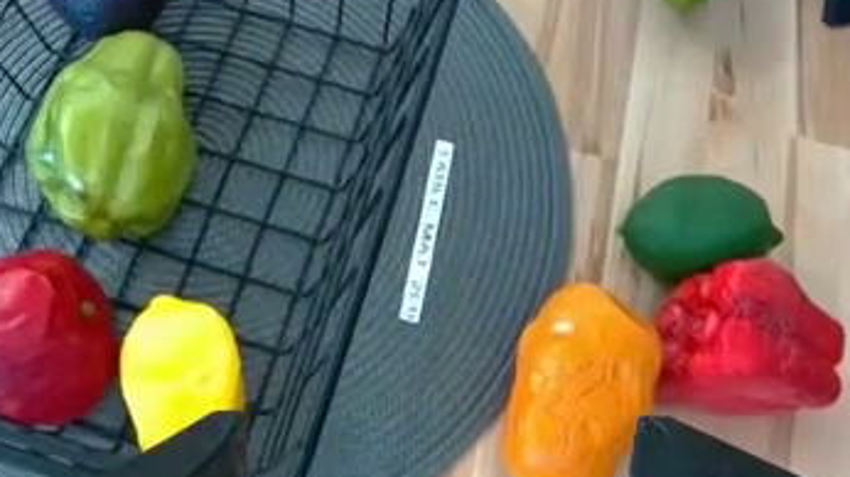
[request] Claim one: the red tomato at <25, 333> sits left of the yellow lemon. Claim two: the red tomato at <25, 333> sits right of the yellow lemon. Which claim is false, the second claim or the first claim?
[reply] the second claim
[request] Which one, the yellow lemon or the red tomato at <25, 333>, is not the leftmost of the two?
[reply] the yellow lemon
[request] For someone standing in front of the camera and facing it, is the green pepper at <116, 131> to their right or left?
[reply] right
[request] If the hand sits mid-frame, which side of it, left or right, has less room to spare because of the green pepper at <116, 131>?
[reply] left
